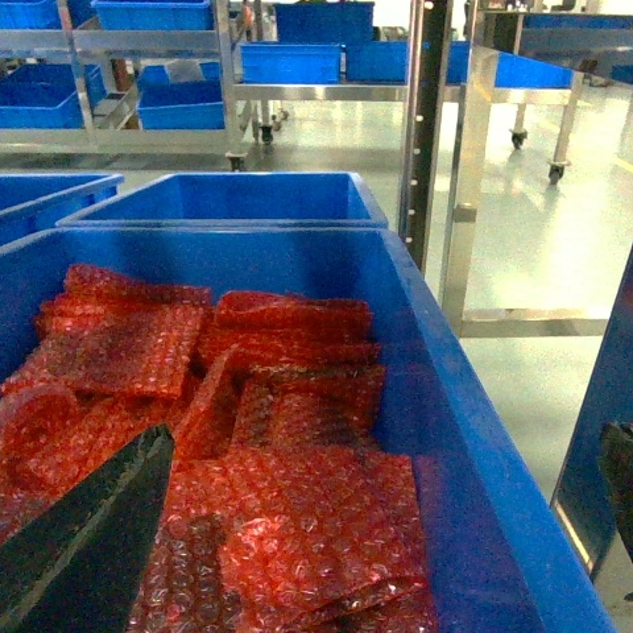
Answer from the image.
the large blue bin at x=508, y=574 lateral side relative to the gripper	right
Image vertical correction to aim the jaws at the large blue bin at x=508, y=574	down
